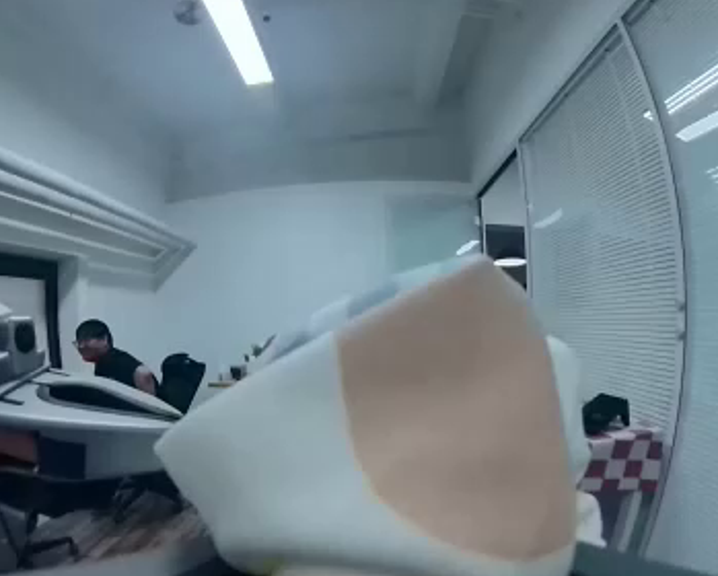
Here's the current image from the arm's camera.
Question: what's the real distance the spot at (x=564, y=184) to the spot at (x=91, y=245)
A. 19.4 ft B. 11.7 ft
Answer: B.

Question: Where along the depth axis is the spot at (x=564, y=184), counting from the camera?
A. 5.0 ft B. 3.3 ft C. 7.5 ft D. 2.2 ft
Answer: A.

Question: Tell me the distance between the camera and the spot at (x=437, y=247).
A. 28.6 ft B. 9.3 ft C. 50.3 ft D. 16.3 ft
Answer: B.

Question: Tell me how much more distant the spot at (x=140, y=286) is than the spot at (x=91, y=245).
A. 1.7 ft B. 6.4 ft C. 0.9 ft D. 3.3 ft
Answer: A.

